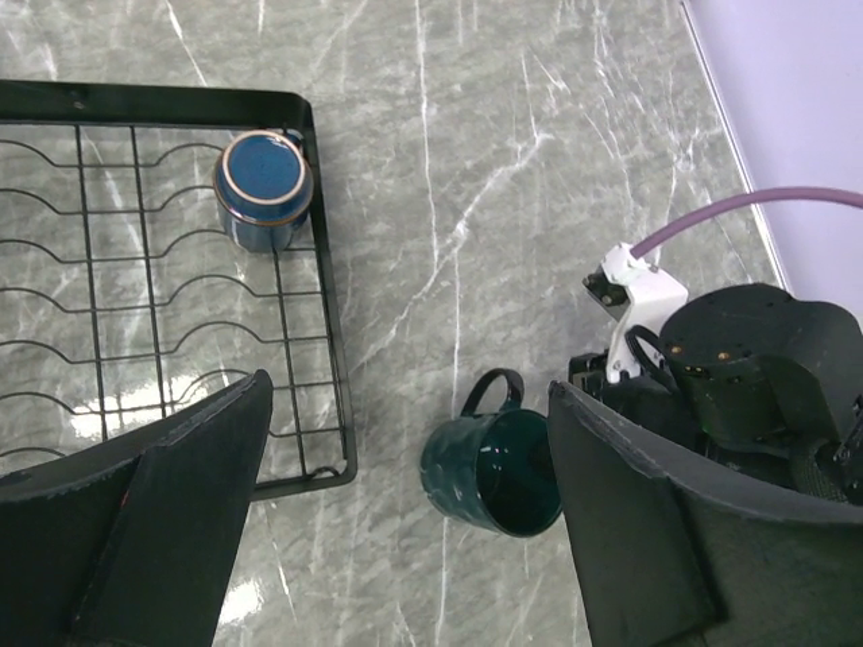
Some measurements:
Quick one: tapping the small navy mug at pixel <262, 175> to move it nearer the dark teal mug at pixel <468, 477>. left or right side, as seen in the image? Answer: left
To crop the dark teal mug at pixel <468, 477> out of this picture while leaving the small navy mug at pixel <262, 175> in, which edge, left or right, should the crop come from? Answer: right
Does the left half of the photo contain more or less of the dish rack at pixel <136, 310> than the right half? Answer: more
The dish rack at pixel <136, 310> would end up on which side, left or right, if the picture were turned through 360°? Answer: left
